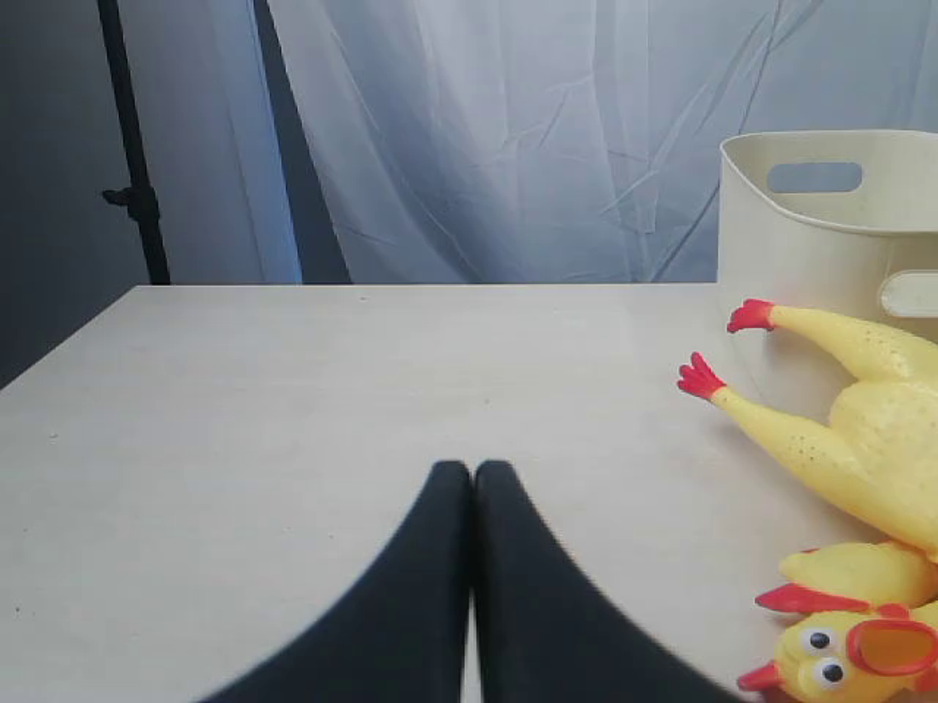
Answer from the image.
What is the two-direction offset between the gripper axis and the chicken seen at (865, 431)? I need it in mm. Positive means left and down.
-181, 95
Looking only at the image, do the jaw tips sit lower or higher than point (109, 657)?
higher
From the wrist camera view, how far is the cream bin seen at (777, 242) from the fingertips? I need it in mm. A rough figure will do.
372
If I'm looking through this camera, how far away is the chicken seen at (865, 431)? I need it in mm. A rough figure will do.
335
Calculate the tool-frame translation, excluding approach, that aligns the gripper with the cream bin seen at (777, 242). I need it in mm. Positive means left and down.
-183, 38
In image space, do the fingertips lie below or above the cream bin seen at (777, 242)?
below
